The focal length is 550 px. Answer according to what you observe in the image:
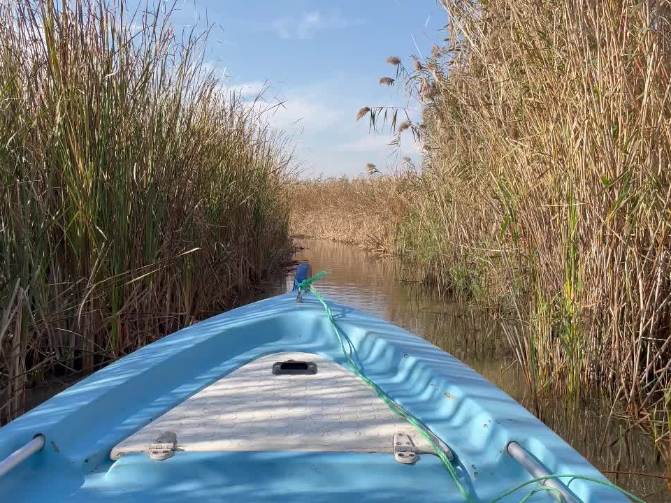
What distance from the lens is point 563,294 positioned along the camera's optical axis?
7.87 ft

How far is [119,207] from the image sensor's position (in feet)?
8.74

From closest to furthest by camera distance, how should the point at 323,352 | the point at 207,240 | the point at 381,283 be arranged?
the point at 323,352 < the point at 207,240 < the point at 381,283

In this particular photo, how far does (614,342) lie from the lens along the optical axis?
235 centimetres

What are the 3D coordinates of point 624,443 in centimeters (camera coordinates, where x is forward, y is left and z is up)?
(211, -109, -73)

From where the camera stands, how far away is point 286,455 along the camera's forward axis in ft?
4.16

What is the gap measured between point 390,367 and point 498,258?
6.45 ft

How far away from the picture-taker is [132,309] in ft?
9.55

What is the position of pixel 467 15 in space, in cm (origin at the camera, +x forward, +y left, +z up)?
(326, -78, 140)

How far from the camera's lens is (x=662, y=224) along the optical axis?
2.23m

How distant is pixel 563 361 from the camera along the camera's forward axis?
2.42 metres

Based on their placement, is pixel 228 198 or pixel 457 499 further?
pixel 228 198

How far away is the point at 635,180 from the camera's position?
7.46ft

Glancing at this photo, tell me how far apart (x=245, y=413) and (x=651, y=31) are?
7.19ft

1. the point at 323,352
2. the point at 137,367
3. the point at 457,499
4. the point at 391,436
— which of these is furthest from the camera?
the point at 323,352

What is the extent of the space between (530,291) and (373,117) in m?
3.11

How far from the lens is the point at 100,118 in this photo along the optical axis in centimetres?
260

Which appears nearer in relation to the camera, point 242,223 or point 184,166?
point 184,166

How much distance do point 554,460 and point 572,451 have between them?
65 millimetres

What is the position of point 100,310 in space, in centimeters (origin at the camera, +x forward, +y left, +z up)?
(267, 117, -29)

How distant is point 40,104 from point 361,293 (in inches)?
151

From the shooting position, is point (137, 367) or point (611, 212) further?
point (611, 212)

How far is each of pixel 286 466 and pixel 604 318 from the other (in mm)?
1690
